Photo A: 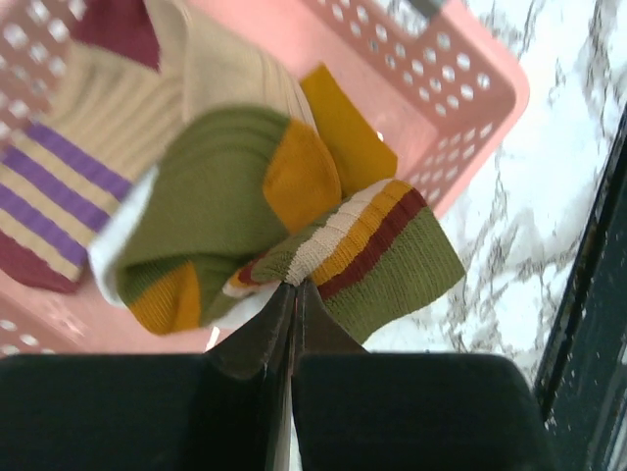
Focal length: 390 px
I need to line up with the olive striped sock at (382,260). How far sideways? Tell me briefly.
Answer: 3.1 centimetres to the right, more or less.
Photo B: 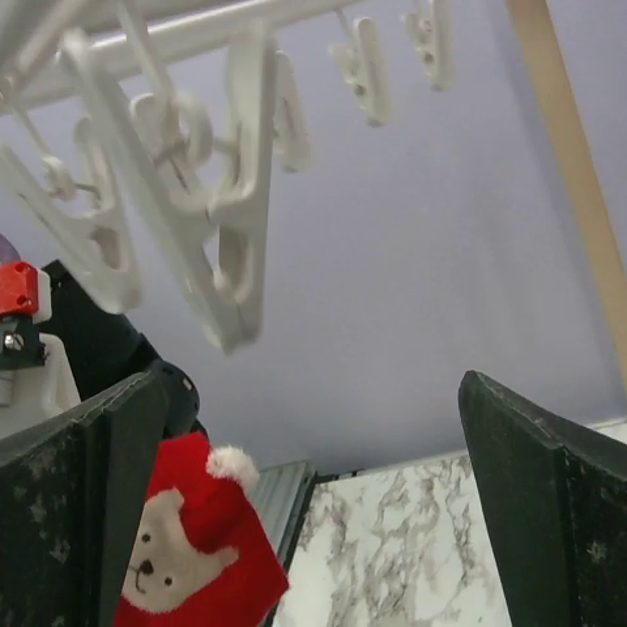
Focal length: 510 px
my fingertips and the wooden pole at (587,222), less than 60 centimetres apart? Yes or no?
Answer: yes
